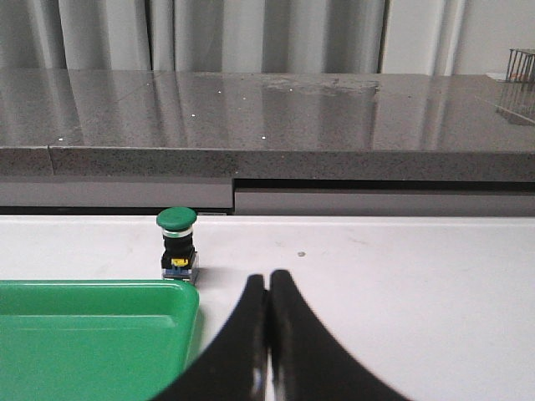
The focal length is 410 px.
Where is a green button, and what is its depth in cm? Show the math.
Location: (173, 219)
Opposite edges: (156, 218), (196, 218)
Size in pixels = 196 - 156 = 40 px
Real size: about 3.7 cm
Depth = focal length * real size / size in pixels = 410 * 3.7 / 40 = 37.9 cm
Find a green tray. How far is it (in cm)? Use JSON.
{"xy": [80, 340], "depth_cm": 35.7}
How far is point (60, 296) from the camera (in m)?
0.38
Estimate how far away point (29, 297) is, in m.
0.38
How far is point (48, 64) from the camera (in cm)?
108.0
